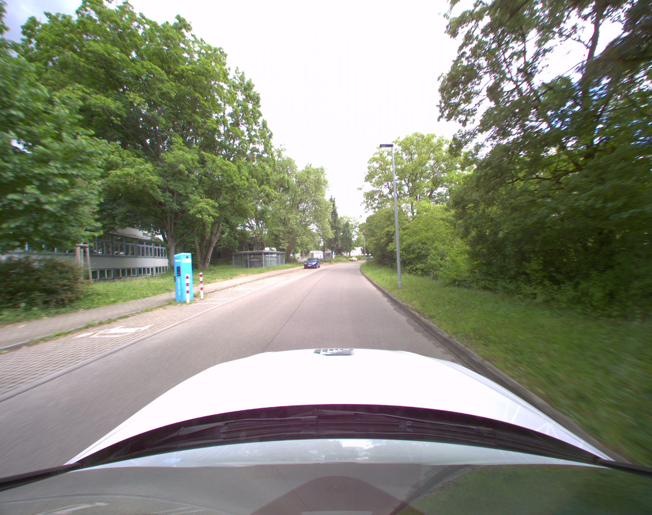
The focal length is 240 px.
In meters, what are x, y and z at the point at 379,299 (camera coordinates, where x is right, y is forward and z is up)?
(1.81, 8.94, -1.57)

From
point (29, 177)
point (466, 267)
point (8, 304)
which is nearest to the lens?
point (29, 177)

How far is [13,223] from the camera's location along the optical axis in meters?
5.70

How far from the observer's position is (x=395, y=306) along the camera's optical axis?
7.52m

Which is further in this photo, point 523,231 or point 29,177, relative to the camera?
point 523,231

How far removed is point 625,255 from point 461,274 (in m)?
5.08

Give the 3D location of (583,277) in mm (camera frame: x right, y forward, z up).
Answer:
(6579, 6349, -549)

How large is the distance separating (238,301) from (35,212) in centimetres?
558

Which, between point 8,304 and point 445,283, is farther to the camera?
point 445,283

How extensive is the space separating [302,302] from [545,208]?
7.16 m

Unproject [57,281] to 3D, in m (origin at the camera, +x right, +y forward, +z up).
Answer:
(-8.18, 7.31, -0.75)

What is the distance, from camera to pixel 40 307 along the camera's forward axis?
6933 mm

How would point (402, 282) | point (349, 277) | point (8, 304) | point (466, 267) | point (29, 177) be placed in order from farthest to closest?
point (349, 277), point (402, 282), point (466, 267), point (8, 304), point (29, 177)

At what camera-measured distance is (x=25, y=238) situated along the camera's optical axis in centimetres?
571

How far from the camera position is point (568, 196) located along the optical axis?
5.10 m

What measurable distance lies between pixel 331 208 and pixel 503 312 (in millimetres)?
44731

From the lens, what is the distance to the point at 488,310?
17.6 ft

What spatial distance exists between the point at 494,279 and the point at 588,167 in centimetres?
443

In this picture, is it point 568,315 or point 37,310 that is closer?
point 568,315

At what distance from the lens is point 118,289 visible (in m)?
10.7

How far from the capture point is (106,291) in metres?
9.60

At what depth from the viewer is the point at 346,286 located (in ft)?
42.5

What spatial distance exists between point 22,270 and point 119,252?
1076 inches
